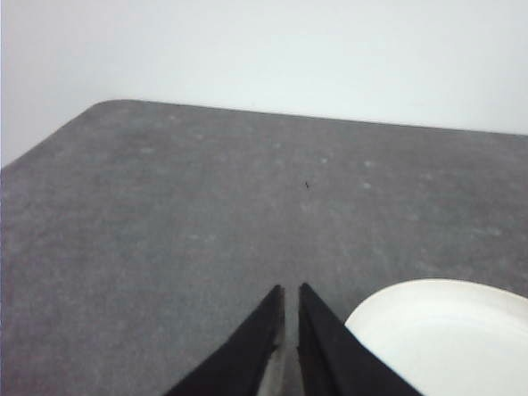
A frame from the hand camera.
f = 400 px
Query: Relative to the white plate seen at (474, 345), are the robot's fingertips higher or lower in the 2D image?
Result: In the 2D image, the robot's fingertips appear higher than the white plate seen at (474, 345).
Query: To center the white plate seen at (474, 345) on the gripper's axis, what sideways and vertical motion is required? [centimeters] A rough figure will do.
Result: To line the gripper up with the white plate seen at (474, 345) in its own frame, it should move 13 centimeters right and 13 centimeters down.
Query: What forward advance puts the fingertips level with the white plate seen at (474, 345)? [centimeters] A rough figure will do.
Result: In the gripper's forward direction, the gap from the tips to the white plate seen at (474, 345) measures 13 centimeters.
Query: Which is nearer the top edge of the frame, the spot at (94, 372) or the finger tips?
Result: The finger tips are closer to the top edge than the spot at (94, 372).
